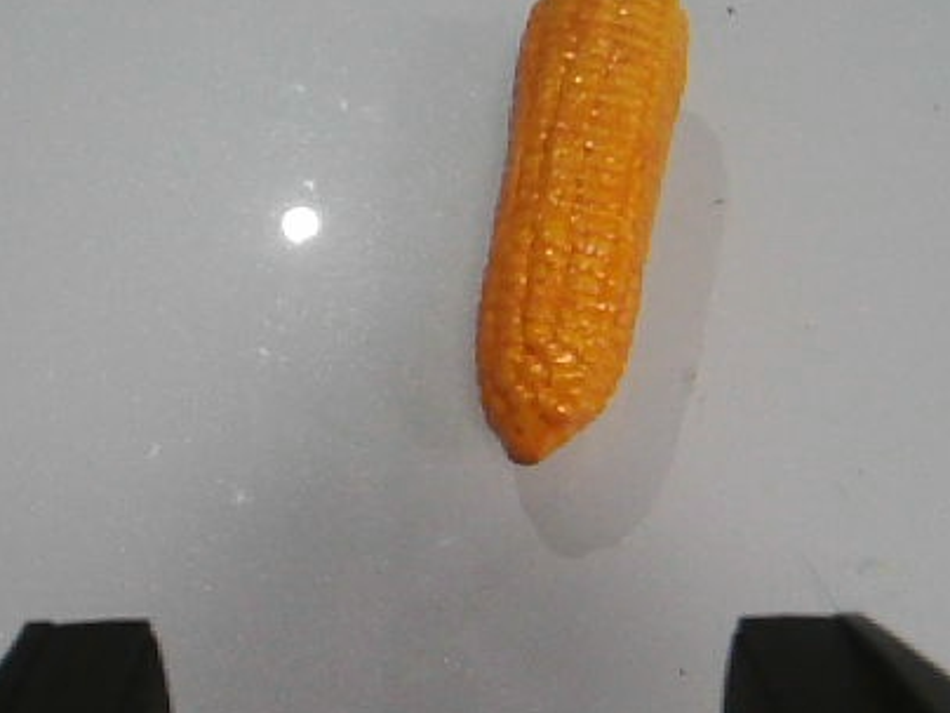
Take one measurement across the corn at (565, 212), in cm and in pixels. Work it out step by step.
Physical span ≈ 3.8 cm
Edges: (500, 202), (651, 226)
Span in the image = √((651 − 500)² + (226 − 202)²) = 153 px
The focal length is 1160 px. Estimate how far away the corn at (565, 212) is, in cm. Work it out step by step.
Depth = focal length × physical span / span in the image = 1160 × 3.8 / 153 = 28.8 cm
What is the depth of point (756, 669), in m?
0.101
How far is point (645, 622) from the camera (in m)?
0.279
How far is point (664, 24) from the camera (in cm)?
29.4
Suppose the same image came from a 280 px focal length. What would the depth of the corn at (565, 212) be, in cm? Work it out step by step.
Depth = focal length × physical span / span in the image = 280 × 3.8 / 153 = 7.0 cm
